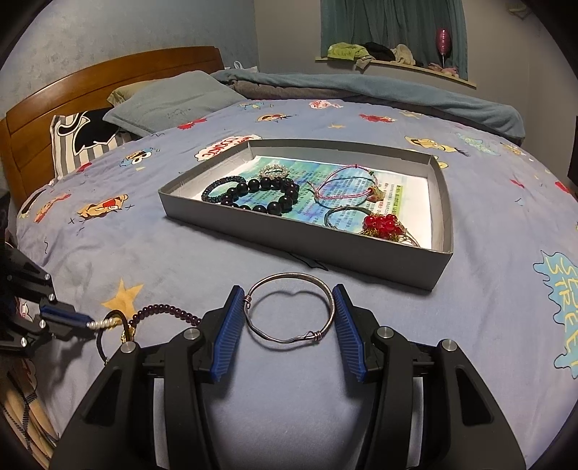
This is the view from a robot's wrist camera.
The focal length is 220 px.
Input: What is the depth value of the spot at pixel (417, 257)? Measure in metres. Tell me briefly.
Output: 0.116 m.
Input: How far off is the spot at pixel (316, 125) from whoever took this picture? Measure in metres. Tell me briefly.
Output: 0.522 m, roughly.
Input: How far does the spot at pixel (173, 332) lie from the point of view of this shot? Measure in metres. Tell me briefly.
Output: It's roughly 0.121 m from the lens.
